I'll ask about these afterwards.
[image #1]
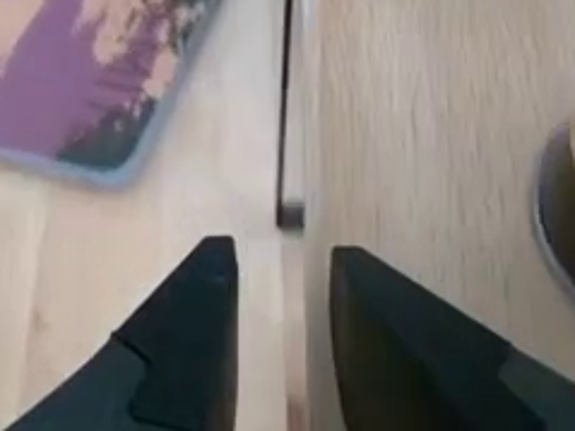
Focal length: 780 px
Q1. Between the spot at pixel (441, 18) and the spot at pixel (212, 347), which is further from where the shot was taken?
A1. The spot at pixel (441, 18)

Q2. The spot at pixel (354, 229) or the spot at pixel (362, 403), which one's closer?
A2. The spot at pixel (362, 403)

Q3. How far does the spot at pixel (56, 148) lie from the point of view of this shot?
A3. 11.6 inches

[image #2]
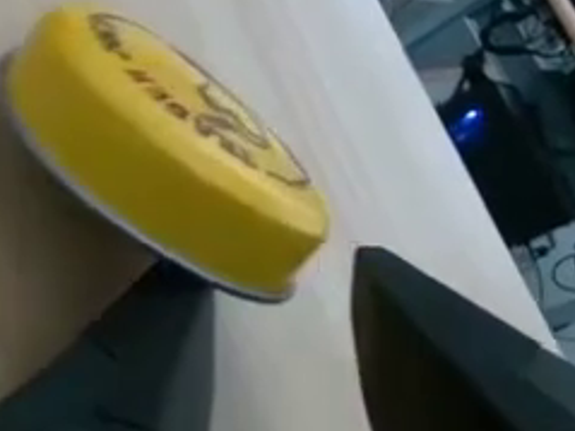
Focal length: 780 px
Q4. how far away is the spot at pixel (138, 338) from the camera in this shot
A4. 2.9 inches

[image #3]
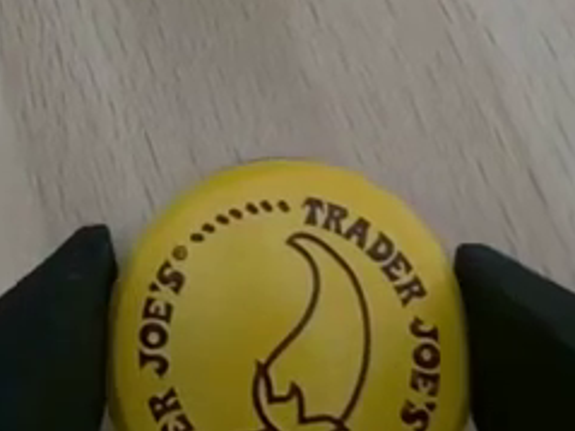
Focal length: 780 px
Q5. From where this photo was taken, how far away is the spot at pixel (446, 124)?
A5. 10.7 inches

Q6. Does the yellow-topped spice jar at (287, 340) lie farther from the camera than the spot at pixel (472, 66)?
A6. No

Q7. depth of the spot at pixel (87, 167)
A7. 10.1 inches

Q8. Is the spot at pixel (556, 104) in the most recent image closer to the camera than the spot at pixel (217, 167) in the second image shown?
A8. No

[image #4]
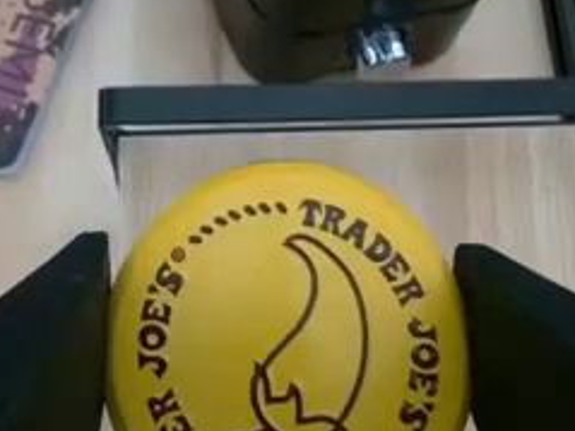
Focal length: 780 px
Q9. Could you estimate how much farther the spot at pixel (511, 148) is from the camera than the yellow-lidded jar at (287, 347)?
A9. 6.2 inches

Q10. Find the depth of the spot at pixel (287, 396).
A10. 3.8 inches

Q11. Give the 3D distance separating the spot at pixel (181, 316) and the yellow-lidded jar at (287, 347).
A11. 0.5 inches

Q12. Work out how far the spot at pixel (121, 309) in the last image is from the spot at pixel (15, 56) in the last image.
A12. 12.7 inches

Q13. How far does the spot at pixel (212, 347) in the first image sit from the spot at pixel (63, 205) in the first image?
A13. 9.1 inches

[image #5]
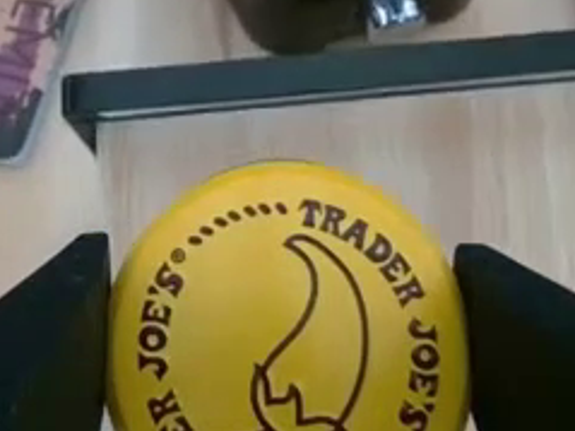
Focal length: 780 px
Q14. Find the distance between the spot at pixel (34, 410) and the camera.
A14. 2.7 inches

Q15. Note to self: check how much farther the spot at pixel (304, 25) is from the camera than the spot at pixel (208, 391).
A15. 10.2 inches

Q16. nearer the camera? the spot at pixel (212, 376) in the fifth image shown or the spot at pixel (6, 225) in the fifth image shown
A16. The spot at pixel (212, 376) in the fifth image shown

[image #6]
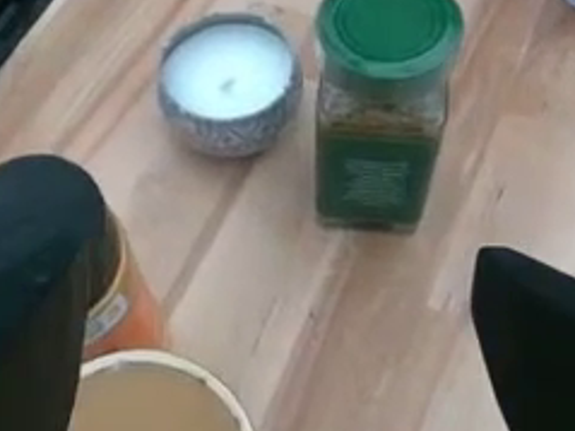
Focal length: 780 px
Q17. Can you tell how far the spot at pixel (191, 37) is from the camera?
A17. 13.2 inches

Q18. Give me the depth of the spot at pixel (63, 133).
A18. 13.9 inches

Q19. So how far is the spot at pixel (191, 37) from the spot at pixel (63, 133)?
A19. 3.0 inches

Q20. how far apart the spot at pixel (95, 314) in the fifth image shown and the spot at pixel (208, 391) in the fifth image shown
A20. 0.7 inches

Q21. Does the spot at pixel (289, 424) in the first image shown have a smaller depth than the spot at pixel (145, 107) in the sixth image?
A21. Yes

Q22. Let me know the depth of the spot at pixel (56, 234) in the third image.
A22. 9.9 inches

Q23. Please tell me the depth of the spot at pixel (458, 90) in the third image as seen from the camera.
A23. 10.8 inches

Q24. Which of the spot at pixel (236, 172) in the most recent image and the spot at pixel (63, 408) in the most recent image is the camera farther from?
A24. The spot at pixel (236, 172) in the most recent image

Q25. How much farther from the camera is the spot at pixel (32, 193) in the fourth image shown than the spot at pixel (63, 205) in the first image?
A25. 3.4 inches

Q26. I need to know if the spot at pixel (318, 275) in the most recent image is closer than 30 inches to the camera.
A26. Yes

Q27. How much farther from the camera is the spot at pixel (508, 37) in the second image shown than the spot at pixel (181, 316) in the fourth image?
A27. 94.1 inches

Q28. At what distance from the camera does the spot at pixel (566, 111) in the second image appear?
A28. 92.3 inches

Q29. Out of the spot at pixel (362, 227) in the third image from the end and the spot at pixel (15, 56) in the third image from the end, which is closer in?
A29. The spot at pixel (362, 227) in the third image from the end

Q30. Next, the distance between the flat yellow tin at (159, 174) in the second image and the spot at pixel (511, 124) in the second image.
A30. 91.9 inches

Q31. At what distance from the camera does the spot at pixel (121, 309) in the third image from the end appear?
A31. 3.8 inches

